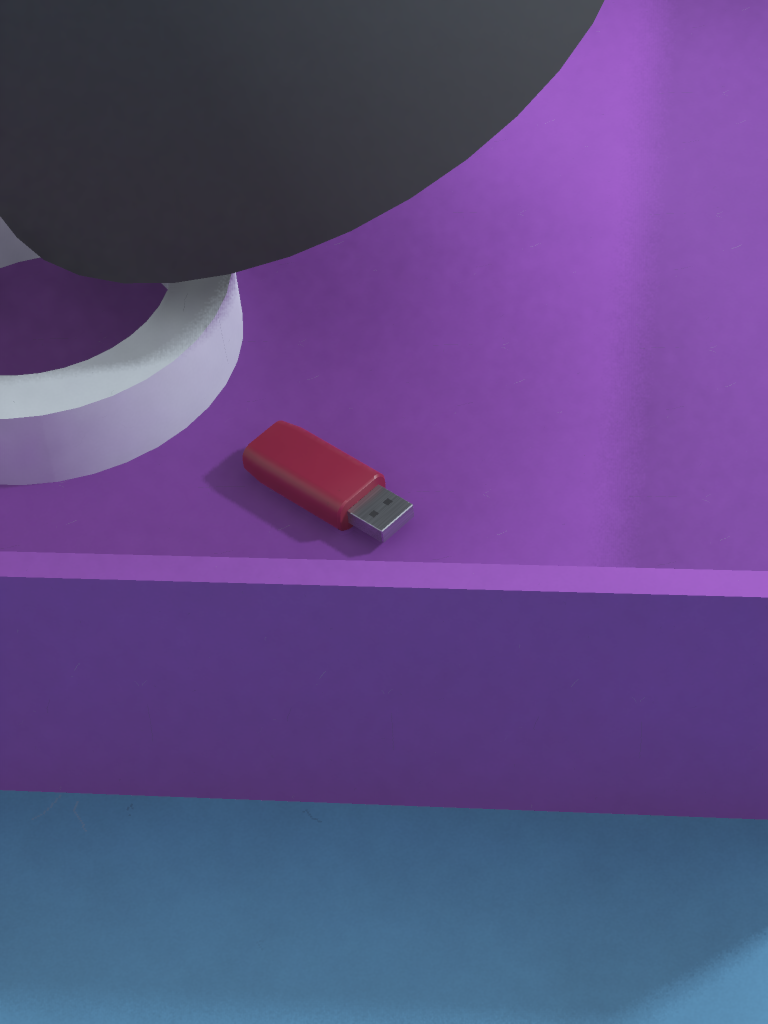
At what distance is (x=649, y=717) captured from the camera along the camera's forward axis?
1.967 ft

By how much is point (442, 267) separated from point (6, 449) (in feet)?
0.448

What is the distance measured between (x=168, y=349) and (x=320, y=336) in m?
0.052

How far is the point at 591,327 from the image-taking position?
0.737 meters

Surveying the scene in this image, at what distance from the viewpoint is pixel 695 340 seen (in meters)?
0.730

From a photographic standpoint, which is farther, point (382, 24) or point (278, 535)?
point (278, 535)

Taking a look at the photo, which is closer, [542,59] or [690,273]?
[542,59]

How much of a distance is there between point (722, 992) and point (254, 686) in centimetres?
12.2

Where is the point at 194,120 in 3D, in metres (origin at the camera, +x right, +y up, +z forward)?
(-0.045, 0.093, 0.650)

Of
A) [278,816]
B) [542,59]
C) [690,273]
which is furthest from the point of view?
[690,273]

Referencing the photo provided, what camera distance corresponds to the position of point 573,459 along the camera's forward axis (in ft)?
2.305

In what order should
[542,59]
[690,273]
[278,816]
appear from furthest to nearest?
[690,273]
[542,59]
[278,816]

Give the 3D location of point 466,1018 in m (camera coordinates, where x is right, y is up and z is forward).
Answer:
(0.018, -0.110, 0.590)

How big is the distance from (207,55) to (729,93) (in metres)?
0.220

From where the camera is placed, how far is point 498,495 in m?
0.696

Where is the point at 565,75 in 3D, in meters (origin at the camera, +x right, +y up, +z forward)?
(0.054, 0.130, 0.816)

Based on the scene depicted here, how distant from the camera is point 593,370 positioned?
28.55 inches

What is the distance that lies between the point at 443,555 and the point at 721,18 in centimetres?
23.4

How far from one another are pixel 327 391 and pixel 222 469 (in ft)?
0.126

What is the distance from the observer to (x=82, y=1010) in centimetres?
60.0

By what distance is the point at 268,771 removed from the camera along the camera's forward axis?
0.629 m

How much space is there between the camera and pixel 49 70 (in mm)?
643
